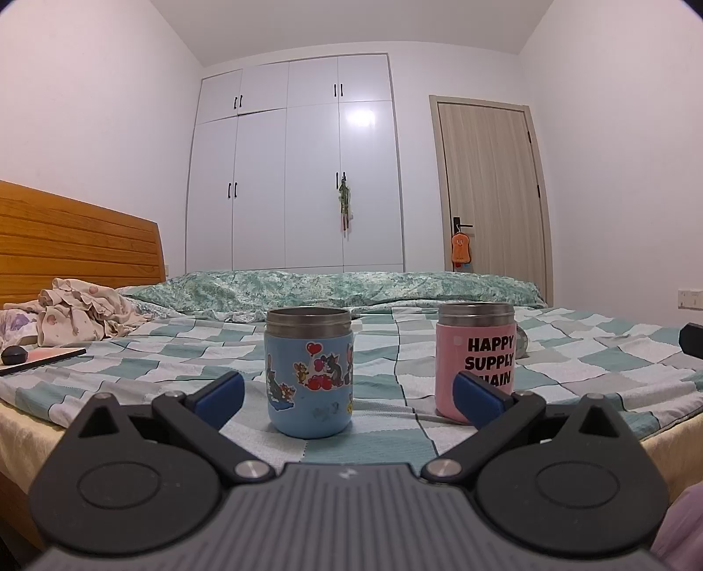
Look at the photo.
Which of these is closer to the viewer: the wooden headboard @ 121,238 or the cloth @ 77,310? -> The cloth.
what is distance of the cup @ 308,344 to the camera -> About 264 millimeters.
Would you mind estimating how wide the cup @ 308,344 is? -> About 77 millimeters.
